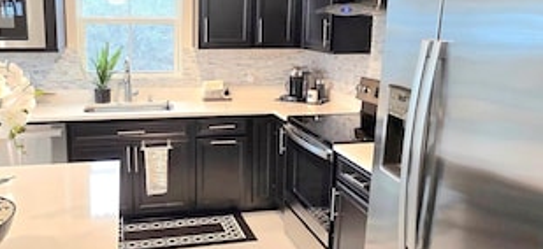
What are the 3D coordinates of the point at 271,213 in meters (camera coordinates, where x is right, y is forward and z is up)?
(-0.02, 3.80, -0.70)

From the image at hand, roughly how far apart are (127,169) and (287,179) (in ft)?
3.85

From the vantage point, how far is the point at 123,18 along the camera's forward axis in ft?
12.3

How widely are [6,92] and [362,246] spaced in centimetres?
183

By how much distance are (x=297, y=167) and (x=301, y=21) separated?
1.29 m

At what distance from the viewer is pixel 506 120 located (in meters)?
1.34

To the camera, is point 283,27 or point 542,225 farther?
point 283,27

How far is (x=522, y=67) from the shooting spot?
1293 millimetres

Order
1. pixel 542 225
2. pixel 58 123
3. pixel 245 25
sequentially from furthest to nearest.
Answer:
pixel 245 25 → pixel 58 123 → pixel 542 225

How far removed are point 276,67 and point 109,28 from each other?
148cm

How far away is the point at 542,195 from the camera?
1281 mm

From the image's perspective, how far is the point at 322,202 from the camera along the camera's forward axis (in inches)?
110

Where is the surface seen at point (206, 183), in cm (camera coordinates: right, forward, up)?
(-52, 361, -45)

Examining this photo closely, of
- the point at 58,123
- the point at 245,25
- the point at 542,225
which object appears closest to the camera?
the point at 542,225

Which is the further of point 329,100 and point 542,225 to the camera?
point 329,100

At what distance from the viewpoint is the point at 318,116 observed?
3301 mm

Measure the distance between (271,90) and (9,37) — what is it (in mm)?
2151

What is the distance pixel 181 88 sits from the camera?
3.97 m

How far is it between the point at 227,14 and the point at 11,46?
1636mm

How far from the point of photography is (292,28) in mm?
3847

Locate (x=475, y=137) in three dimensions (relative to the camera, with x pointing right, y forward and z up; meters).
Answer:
(0.58, 1.44, -0.04)

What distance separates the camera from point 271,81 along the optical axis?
165 inches
